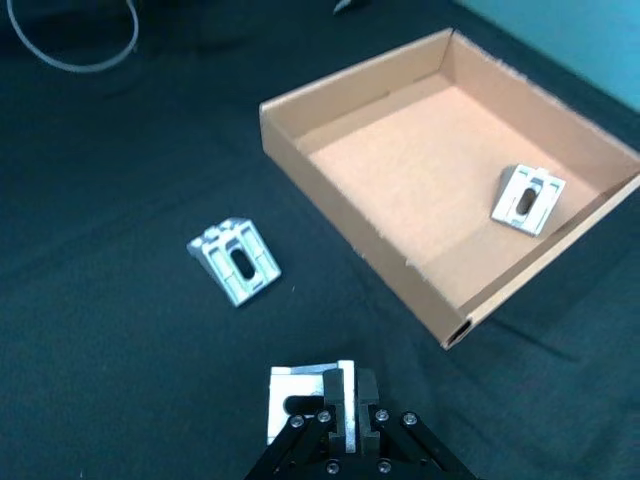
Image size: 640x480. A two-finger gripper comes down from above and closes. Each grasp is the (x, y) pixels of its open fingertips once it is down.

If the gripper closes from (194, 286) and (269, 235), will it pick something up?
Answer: Yes

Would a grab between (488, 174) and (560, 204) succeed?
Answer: Yes

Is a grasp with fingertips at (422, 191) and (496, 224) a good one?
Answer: No

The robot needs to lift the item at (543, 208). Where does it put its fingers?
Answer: [[484, 185], [559, 215]]

